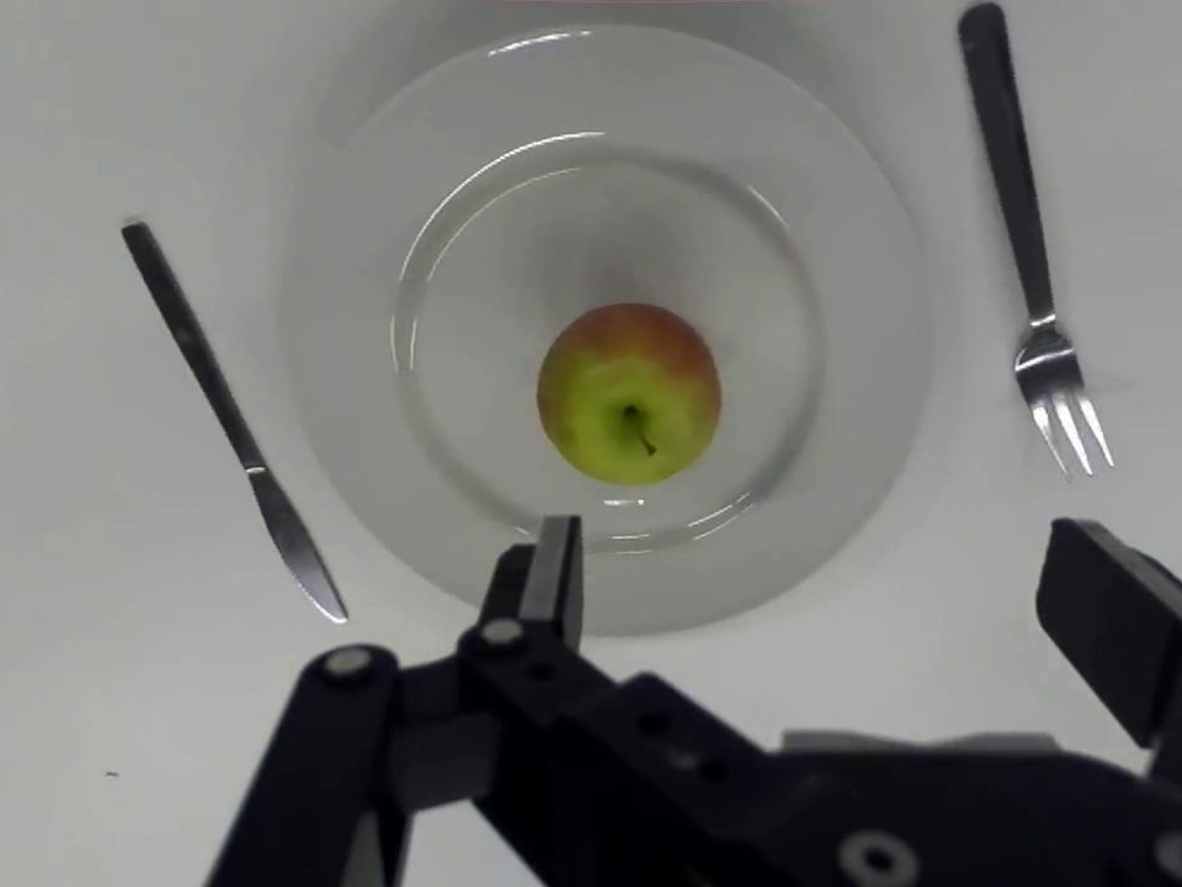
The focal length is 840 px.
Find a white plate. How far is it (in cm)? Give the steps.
Position in the image: (864, 266)
Edges: (283, 296), (931, 360)
Size in the image = sqrt((931 - 283)**2 + (360 - 296)**2) = 651 px
True size ~ 25.3 cm
Depth = focal length * true size / size in the image = 840 * 25.3 / 651 = 32.6 cm
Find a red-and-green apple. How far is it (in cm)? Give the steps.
Position in the image: (631, 393)
Edges: (537, 395), (720, 395)
Size in the image = 720 - 537 = 183 px
True size ~ 6.5 cm
Depth = focal length * true size / size in the image = 840 * 6.5 / 183 = 29.8 cm
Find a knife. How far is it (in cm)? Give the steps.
Position in the image: (224, 412)
Edges: (127, 224), (336, 622)
Size in the image = sqrt((336 - 127)**2 + (622 - 224)**2) = 450 px
True size ~ 20.2 cm
Depth = focal length * true size / size in the image = 840 * 20.2 / 450 = 37.7 cm
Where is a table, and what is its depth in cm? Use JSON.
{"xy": [27, 556], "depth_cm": 41.0}
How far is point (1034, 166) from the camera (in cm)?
31.9
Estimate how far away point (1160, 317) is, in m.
0.341
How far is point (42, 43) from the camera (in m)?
0.312
